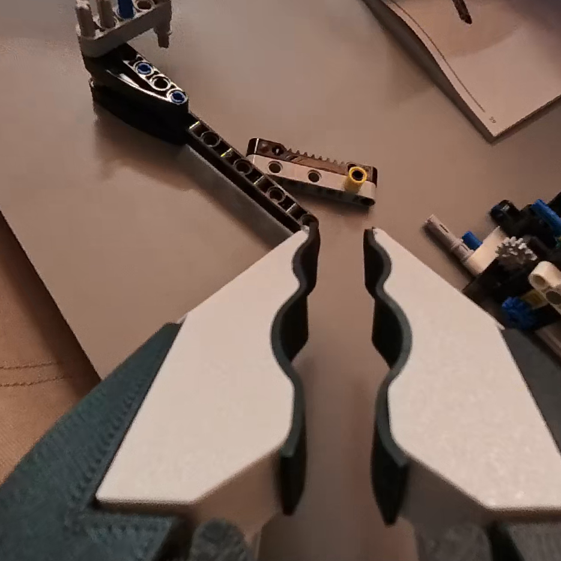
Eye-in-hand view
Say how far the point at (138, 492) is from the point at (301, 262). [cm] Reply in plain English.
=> Taking depth into account, the point at (138, 492) and the point at (301, 262) are 6.4cm apart.
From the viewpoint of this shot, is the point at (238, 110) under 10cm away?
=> no
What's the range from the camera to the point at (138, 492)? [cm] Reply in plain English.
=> The depth at the point at (138, 492) is 6.8cm.
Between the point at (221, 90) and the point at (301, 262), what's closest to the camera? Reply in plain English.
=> Of the point at (301, 262) and the point at (221, 90), the one nearer the lens is the point at (301, 262).
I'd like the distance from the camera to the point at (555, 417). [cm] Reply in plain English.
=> The camera sees the point at (555, 417) at a depth of 7.1cm.
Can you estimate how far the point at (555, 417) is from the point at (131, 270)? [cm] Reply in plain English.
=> A straight line from the point at (131, 270) to the point at (555, 417) would be 14.4cm long.
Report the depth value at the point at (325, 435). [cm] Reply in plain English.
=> Seen from the camera, the point at (325, 435) lies at a depth of 16.7cm.
